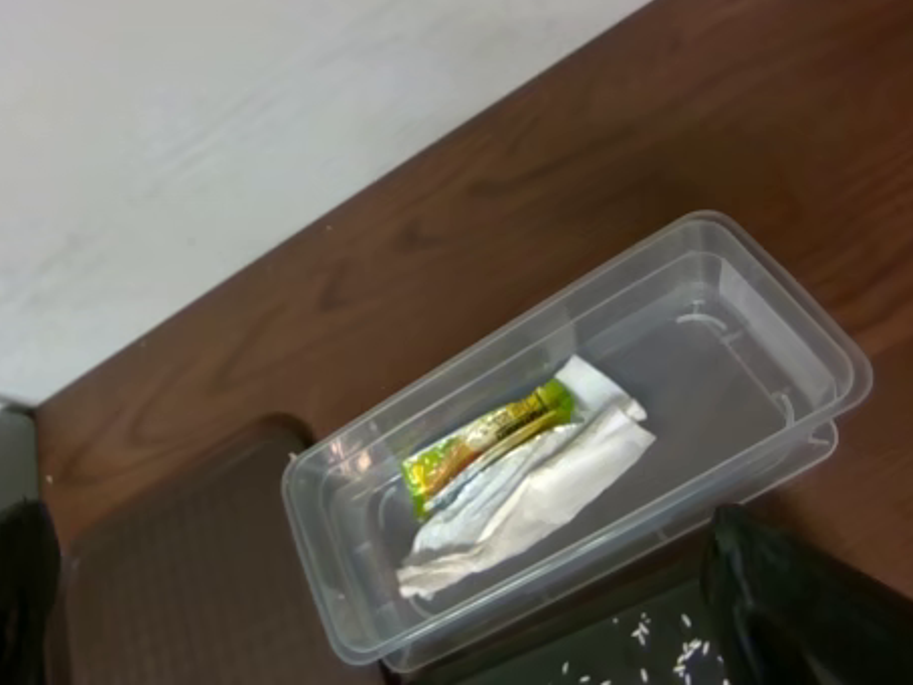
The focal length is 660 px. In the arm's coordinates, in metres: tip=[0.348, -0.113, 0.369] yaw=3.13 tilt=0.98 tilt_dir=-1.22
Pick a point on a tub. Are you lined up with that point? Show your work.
Tub: pixel (740, 281)
Spot straight below the gripper: (655, 622)
Gap right in the image ~ 0.084 m
Gap up in the image ~ 0.179 m
Image right, in the arm's axes = (cos(yaw), sin(yaw)) = (cos(3.13), sin(3.13)) = (-1.000, 0.012)
Image up, in the arm's axes = (-sin(yaw), cos(yaw)) = (-0.012, -1.000)
Move = gap right * image right + gap up * image up = 0.084 * (-1.000, 0.012) + 0.179 * (-0.012, -1.000) = (-0.086, -0.178) m
Goal = tip + move = (0.348, -0.113) + (-0.086, -0.178) = (0.262, -0.291) m
Length of the move = sqrt((-0.086)**2 + (-0.178)**2) = 0.198 m
Lined up (within 0.02 m)? 0.198 >= 0.02, so no
